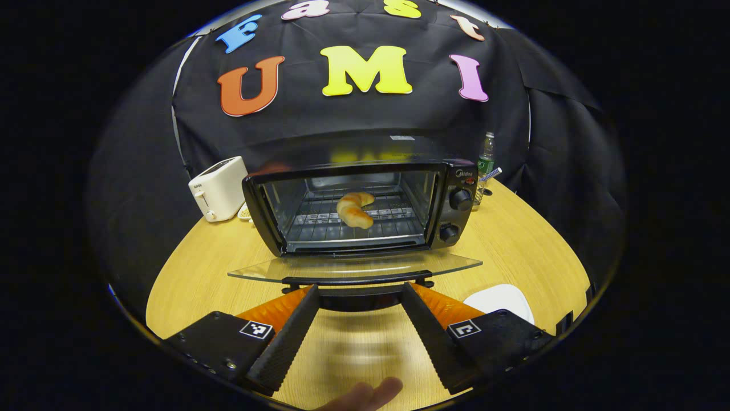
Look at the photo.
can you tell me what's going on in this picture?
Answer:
a gripper is in front of an open toaster oven with a croissant inside, on a wooden table with colorful letters on a black curtain behind it.
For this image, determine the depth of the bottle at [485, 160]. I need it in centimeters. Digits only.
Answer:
45.6
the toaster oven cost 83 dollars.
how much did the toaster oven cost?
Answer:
it cost 83 dollars.
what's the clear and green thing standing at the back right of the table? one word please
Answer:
bottle
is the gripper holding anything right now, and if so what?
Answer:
nothing, it looks empty
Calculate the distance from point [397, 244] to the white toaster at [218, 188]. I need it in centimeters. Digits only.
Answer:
45.5
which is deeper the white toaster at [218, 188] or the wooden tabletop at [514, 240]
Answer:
white toaster
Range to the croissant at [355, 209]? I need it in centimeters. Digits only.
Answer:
28.9
